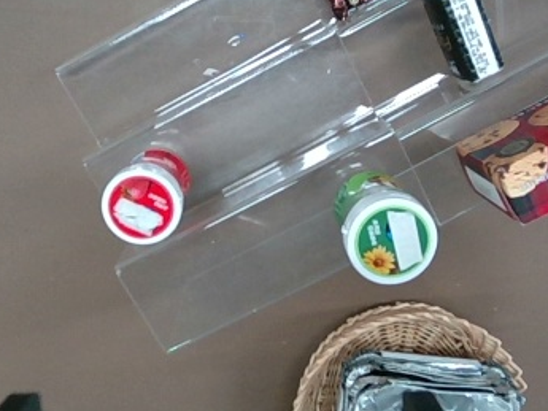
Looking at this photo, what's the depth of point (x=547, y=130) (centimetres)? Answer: About 38.5 cm.
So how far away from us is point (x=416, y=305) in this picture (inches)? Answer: Depth: 24.2 in.
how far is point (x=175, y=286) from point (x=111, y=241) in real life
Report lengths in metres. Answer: Roughly 0.109 m in a straight line.
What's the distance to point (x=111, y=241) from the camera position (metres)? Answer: About 0.606 m from the camera.
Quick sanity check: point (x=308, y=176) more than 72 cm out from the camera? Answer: No
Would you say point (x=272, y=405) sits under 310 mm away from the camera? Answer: No
